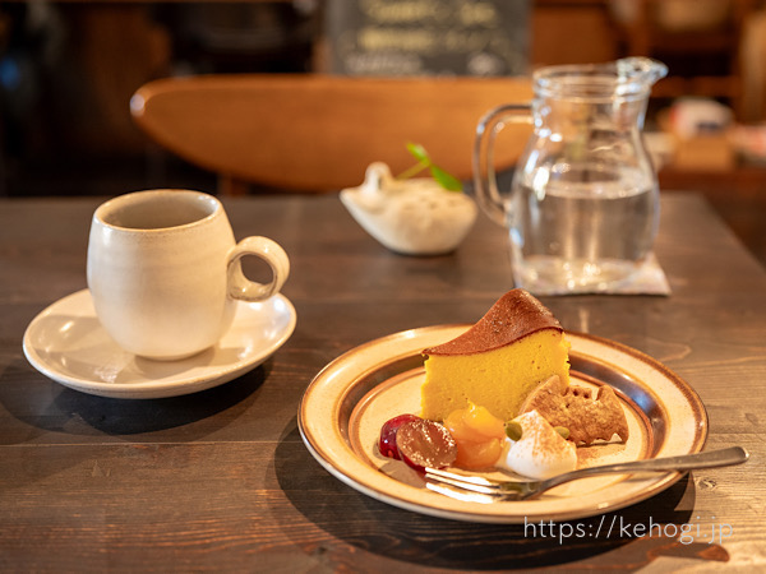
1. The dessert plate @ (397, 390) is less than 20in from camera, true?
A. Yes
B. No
B
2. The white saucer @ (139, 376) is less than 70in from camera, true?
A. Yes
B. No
A
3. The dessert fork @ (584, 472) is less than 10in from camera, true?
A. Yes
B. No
B
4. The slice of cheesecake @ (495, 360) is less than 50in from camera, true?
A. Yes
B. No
A
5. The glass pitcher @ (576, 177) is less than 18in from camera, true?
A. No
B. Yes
A
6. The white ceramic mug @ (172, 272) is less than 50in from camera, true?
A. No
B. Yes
B
